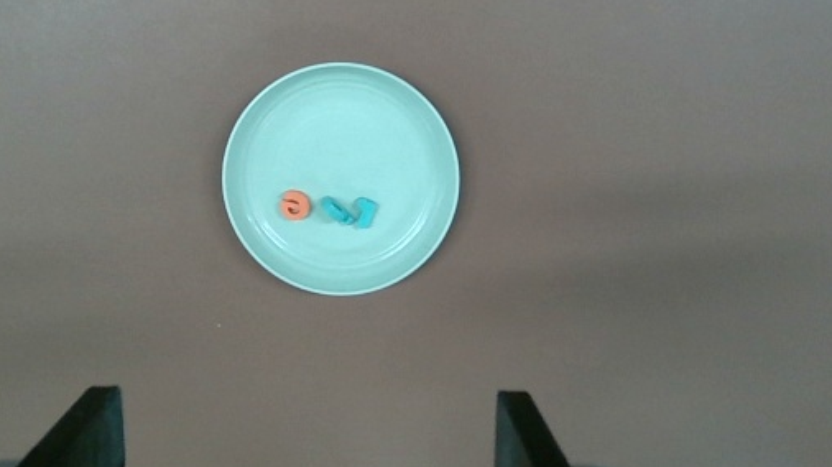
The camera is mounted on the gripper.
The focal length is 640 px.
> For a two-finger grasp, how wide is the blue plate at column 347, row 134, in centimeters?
19.7 cm
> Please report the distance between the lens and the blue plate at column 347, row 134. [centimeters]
54.5 cm
